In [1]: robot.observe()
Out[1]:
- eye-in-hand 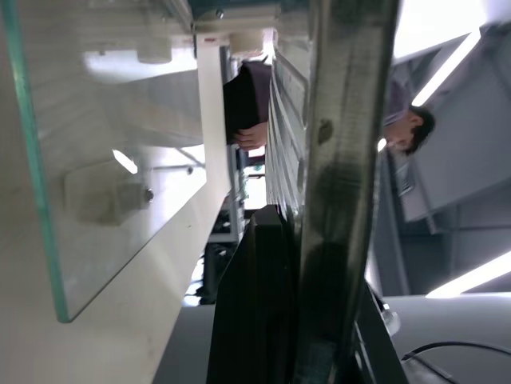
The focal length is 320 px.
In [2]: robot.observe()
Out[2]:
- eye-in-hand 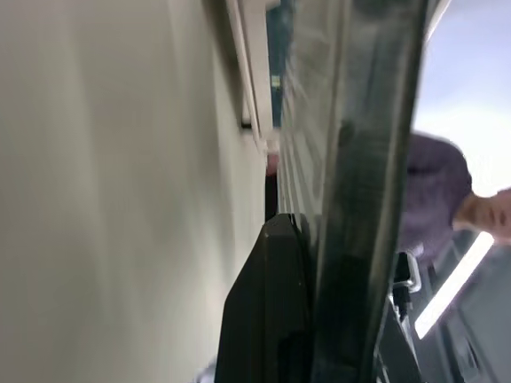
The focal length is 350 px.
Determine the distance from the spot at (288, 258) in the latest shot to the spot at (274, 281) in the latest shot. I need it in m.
0.006
